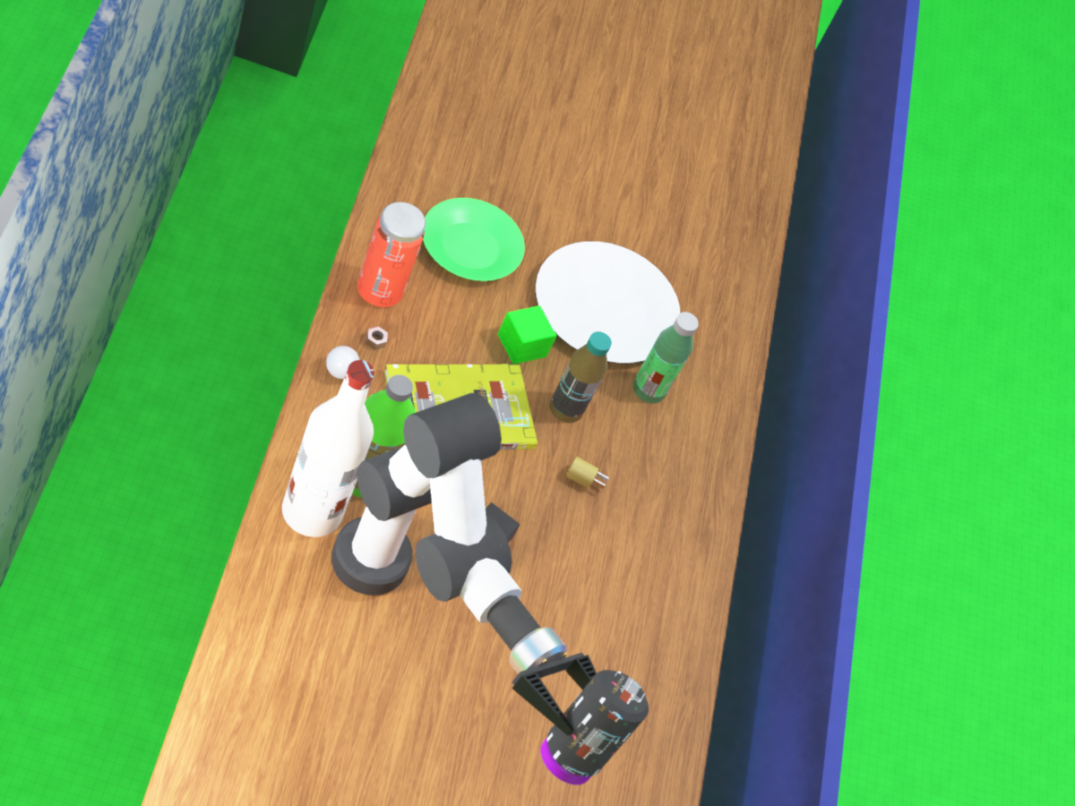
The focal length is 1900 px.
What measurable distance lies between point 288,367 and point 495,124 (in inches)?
28.89

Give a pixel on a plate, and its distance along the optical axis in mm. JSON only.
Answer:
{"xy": [473, 239], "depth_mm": 2661}

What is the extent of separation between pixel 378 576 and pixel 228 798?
0.33 m

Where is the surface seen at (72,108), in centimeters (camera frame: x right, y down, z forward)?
(-54.4, -34.4, 221.8)

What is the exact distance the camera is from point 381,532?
221.4cm

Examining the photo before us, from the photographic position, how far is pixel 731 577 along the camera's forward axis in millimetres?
2460

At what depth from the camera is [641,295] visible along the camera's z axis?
8.814 ft

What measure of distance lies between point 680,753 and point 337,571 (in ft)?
1.54

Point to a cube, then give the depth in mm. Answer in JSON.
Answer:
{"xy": [527, 334], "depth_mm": 2527}

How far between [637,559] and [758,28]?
1072 millimetres

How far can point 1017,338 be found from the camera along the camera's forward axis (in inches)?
152.33

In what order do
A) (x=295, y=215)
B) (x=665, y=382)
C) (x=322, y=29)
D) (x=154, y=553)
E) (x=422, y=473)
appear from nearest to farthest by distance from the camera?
(x=422, y=473), (x=665, y=382), (x=154, y=553), (x=295, y=215), (x=322, y=29)

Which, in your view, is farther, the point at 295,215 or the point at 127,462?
the point at 295,215

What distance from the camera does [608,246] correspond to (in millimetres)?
2704

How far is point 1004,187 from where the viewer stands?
4123 millimetres

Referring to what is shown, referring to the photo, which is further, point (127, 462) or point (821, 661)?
point (127, 462)

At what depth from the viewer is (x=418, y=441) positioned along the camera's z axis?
201.8cm

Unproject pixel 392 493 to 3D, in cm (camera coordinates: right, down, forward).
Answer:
(-16.2, 10.1, 212.6)

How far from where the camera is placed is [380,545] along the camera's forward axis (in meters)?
2.24
